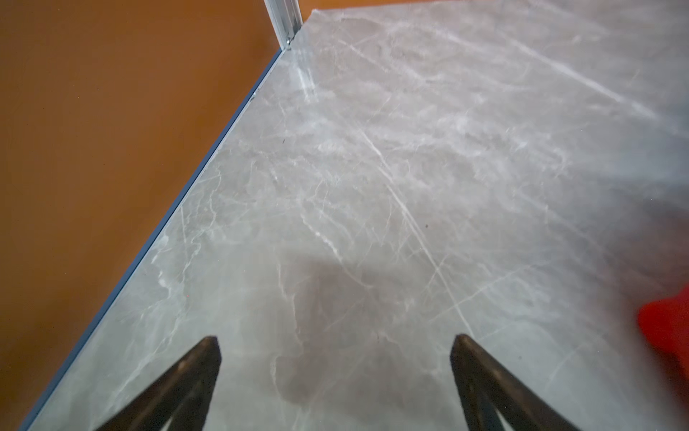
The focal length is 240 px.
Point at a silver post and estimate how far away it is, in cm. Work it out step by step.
Pixel: (285, 18)
Edge pixels: (272, 25), (301, 16)
Size in pixels = √((301 - 272)² + (25 - 16)²) = 30 px
Actual size ≈ 5.4 cm
Distance from the camera = focal length · actual size / size in pixels = 240 · 5.4 / 30 = 43.2 cm
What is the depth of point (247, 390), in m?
0.154
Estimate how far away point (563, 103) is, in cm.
21.5
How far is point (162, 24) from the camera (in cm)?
25.2
